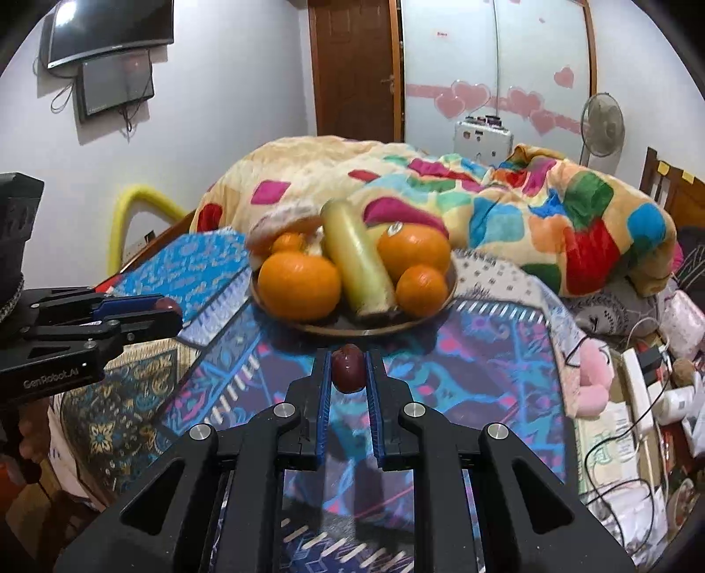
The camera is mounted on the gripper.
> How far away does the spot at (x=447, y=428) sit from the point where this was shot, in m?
approximately 0.065 metres
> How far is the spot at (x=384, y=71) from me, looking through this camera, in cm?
approximately 187.1 centimetres
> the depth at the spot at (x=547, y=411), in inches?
approximately 5.3 inches
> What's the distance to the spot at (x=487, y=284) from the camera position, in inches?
approximately 9.6 inches
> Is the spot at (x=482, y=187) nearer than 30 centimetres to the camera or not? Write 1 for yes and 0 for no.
0
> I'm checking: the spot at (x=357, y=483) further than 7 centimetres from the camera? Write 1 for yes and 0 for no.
1
